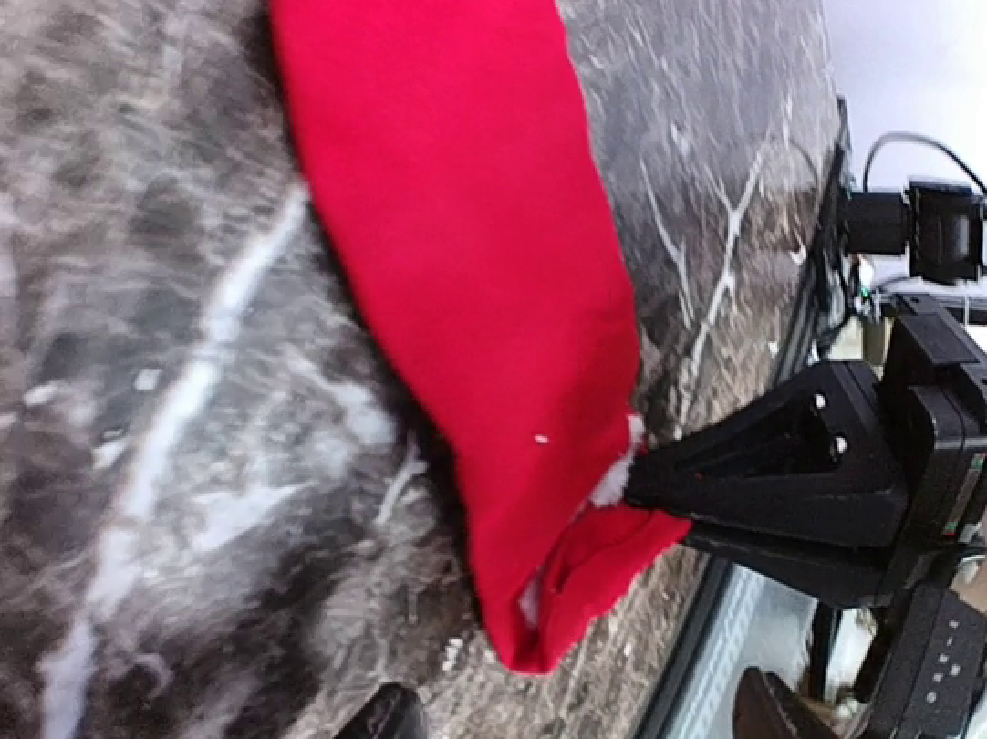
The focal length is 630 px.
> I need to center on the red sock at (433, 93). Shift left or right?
The answer is left.
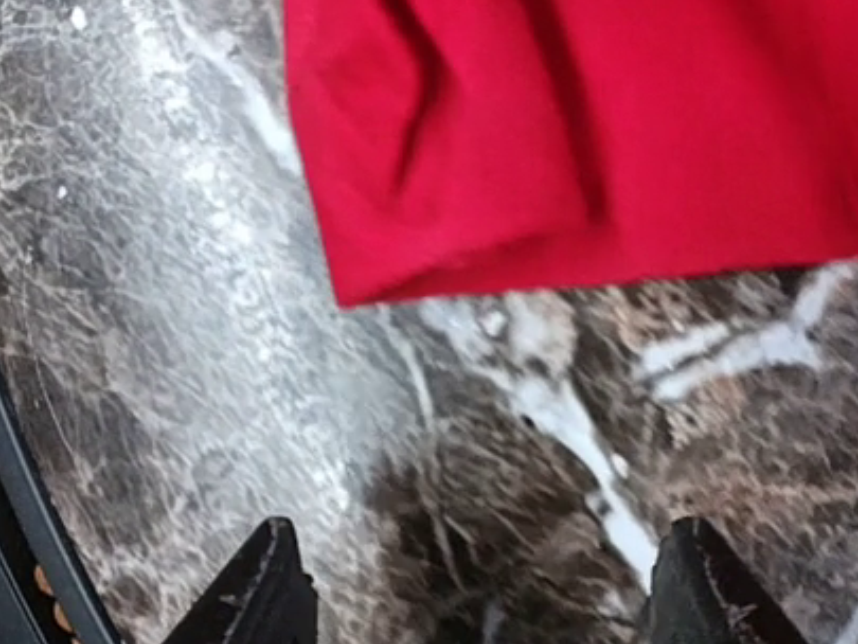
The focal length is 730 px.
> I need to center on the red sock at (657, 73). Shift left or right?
The answer is right.
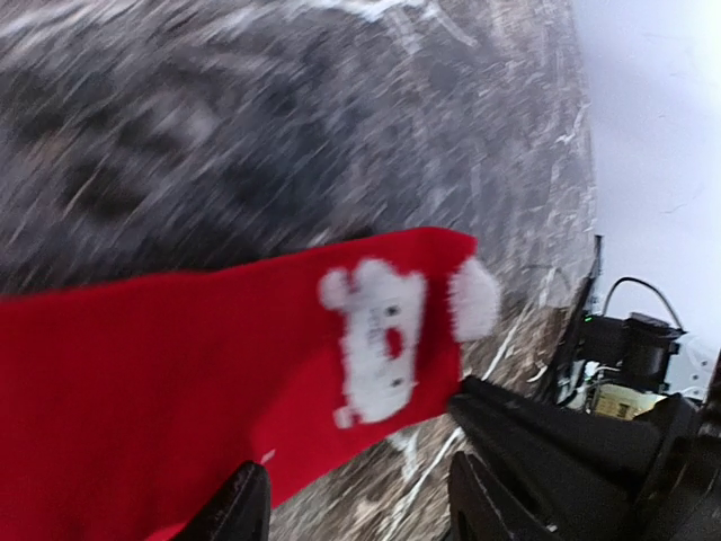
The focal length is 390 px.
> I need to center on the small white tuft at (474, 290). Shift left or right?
The answer is right.
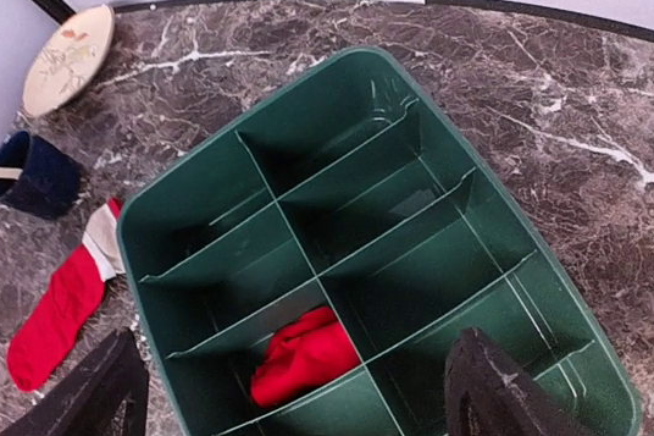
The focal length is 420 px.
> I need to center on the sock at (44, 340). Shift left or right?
The answer is left.
